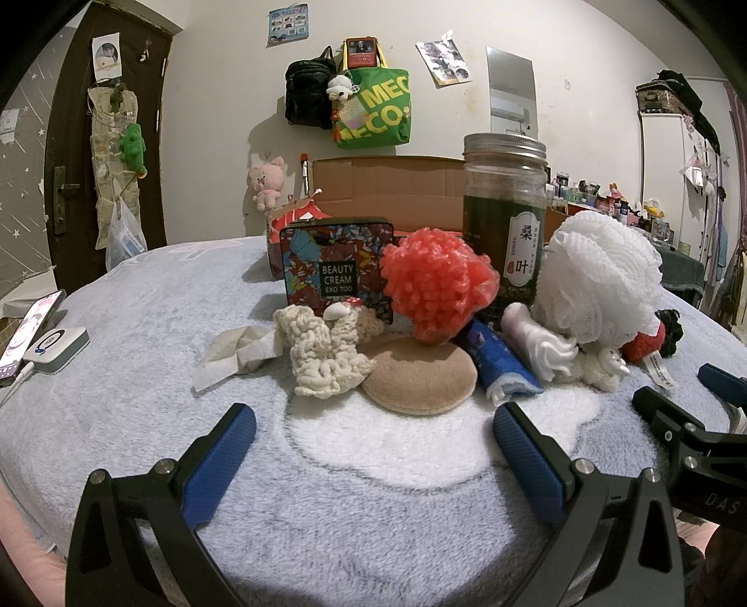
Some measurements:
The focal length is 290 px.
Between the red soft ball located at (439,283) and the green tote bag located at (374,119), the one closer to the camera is the red soft ball.
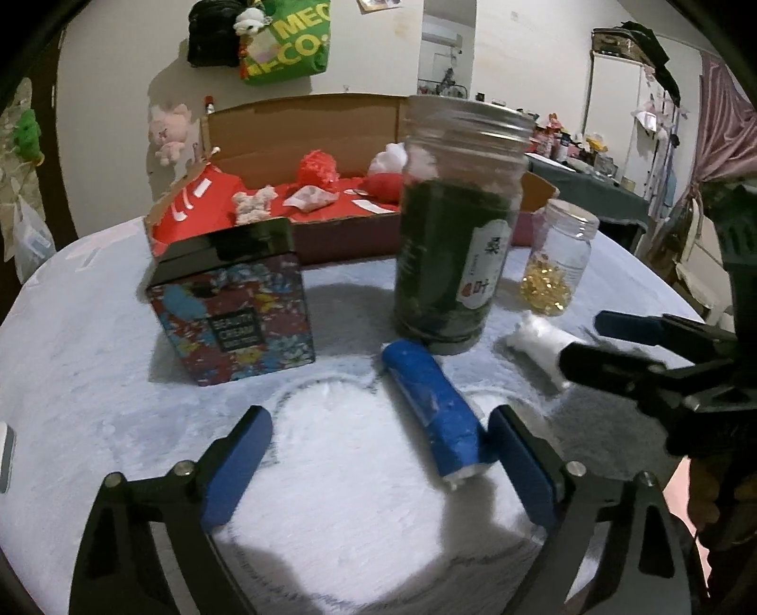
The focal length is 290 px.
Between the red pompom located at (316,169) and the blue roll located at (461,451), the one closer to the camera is the blue roll.
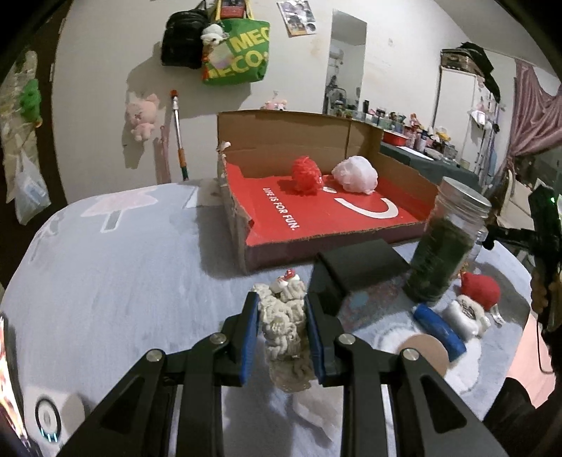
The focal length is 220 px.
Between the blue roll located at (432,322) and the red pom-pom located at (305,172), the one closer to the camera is the blue roll.
